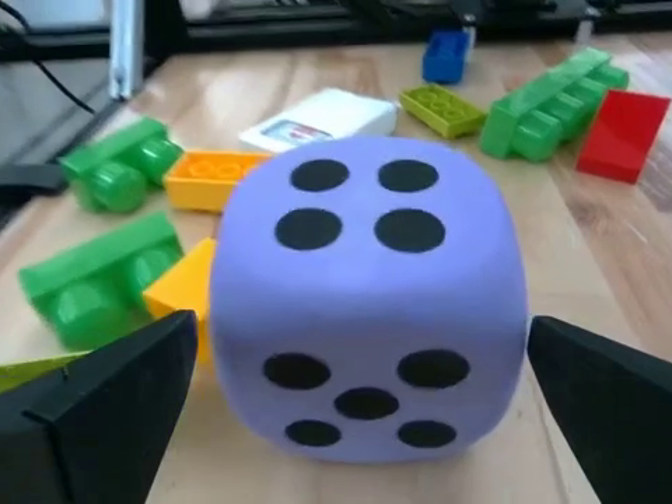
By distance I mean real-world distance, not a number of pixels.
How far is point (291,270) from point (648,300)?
~0.176 m
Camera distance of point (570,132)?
~0.286 m
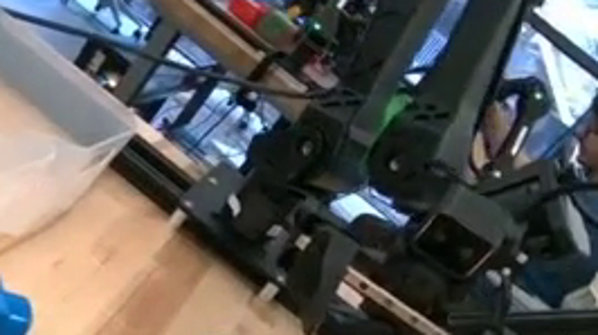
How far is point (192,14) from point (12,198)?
~1.643 m
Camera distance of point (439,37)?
~0.673 m
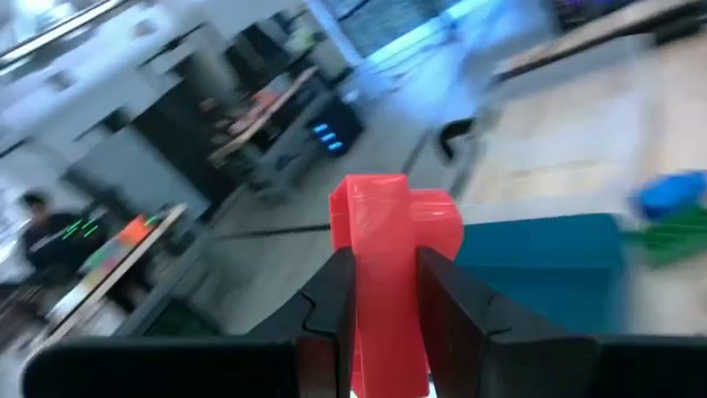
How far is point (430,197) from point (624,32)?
~0.708 m
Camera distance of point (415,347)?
~0.098 m
